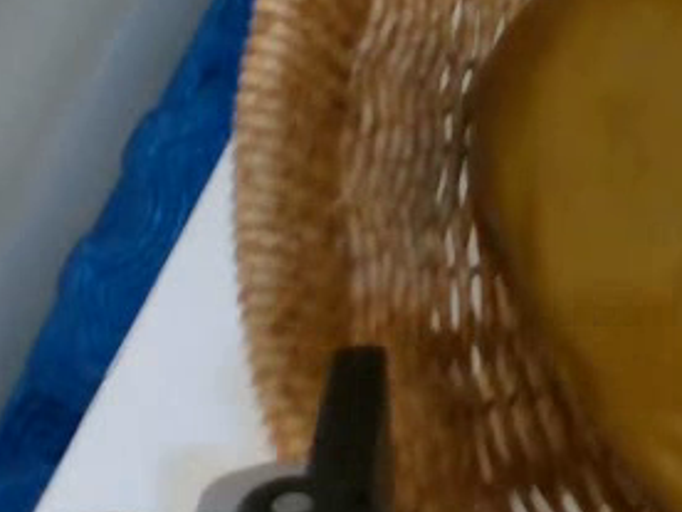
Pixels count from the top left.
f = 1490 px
Question: Tell which is farther away: the surface at 329,290 or the surface at 147,473.
Answer: It would be the surface at 147,473.

Question: Using depth, how far is the surface at 446,374 from the surface at 147,473?
Answer: Estimated: 81 millimeters.

Question: Let me know whether the surface at 109,70 is farther from the camera than 1300 millimeters. Return a boolean.
Answer: false

Question: Which is at a greater distance from the camera, the surface at 3,335 or the surface at 406,100?
Answer: the surface at 3,335

Question: i need the depth for the surface at 65,30
Answer: Maybe 507 millimeters.

Question: How far is the surface at 446,374 from me, looking through this camera?
Answer: The camera is 253 millimeters from the surface at 446,374.

Question: what's the real distance the surface at 65,30 to the surface at 406,100
Answer: The distance is about 284 millimeters.

